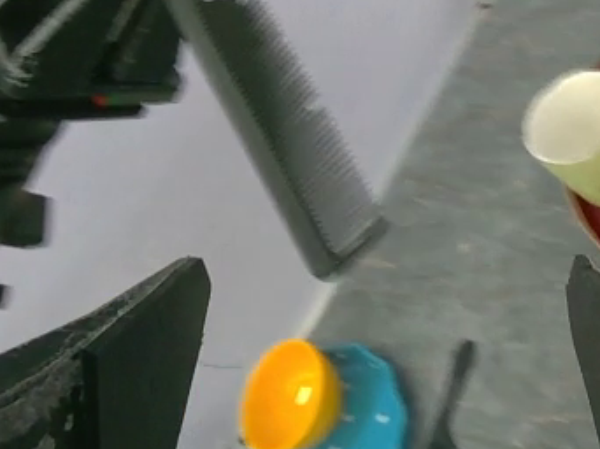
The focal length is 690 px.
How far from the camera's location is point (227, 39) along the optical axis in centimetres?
17.9

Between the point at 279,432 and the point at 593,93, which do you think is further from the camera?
the point at 279,432

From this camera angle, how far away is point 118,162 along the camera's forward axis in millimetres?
712

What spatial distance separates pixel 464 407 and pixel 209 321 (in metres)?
0.331

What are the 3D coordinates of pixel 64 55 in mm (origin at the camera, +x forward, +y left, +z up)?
(202, 66, 48)

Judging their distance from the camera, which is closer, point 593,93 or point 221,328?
point 593,93

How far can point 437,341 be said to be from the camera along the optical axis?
65.1 cm

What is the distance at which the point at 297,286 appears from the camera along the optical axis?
85.0 cm

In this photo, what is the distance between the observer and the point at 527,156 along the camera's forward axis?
0.665 meters

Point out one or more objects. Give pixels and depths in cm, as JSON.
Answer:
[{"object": "comb", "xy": [269, 132], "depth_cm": 17.2}]

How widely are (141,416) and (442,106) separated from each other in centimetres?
72.3

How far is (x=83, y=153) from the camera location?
27.33 inches

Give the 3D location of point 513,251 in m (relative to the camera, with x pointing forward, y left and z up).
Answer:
(0.628, -0.200, -0.026)

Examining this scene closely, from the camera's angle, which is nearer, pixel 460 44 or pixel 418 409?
pixel 418 409

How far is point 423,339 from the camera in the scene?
2.183ft

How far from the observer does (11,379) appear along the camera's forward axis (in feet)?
0.300

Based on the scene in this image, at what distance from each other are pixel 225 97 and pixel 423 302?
0.538 m

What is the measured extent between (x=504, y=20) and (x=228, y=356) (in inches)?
20.31
